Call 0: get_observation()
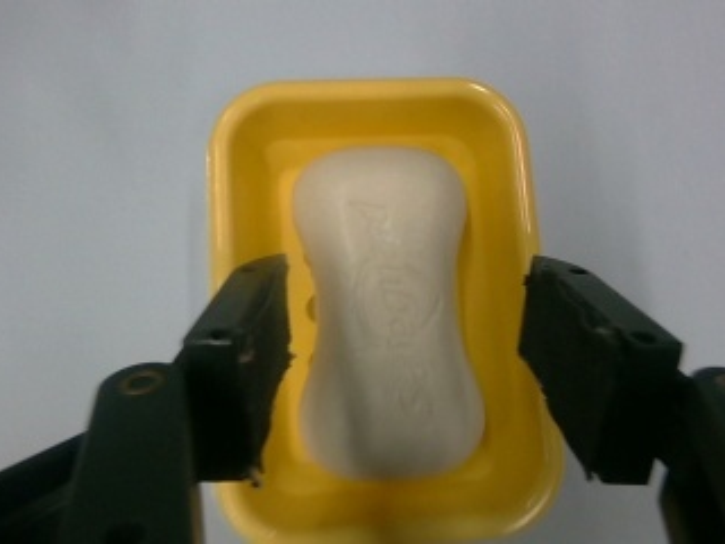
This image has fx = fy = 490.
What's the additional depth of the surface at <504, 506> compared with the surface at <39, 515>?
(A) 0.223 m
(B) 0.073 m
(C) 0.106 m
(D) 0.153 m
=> (B)
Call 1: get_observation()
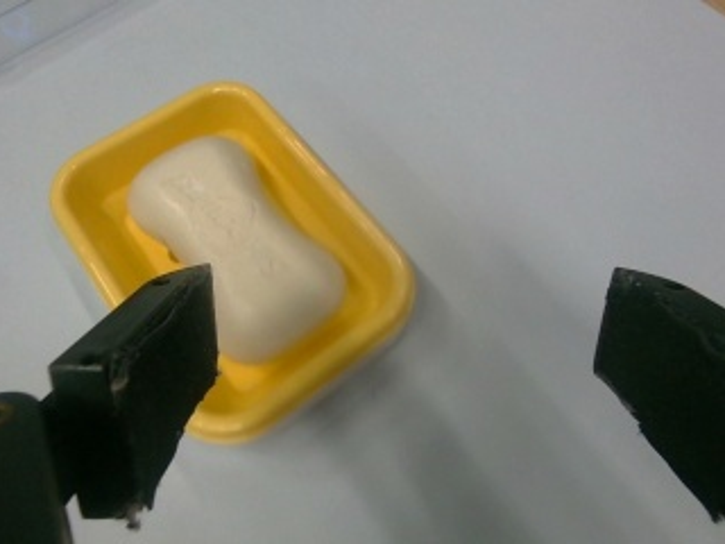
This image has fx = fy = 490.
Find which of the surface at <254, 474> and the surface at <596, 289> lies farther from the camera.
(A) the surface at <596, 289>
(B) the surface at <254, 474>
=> (A)
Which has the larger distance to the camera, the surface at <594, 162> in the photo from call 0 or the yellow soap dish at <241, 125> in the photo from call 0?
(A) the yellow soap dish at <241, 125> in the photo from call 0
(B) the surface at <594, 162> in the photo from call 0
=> (B)
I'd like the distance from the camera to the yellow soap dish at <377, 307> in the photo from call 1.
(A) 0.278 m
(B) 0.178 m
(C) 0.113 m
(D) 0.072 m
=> (B)
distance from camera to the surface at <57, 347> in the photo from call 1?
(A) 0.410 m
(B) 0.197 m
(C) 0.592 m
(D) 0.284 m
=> (B)
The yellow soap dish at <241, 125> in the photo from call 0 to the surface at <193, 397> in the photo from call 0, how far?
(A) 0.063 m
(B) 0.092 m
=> (B)
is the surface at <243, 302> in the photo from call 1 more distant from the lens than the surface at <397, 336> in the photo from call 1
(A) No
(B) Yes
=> (A)
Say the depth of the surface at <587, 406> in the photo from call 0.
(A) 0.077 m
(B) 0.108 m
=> (A)
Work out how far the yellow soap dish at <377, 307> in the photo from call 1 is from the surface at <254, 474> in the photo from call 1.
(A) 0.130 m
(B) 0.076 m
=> (B)
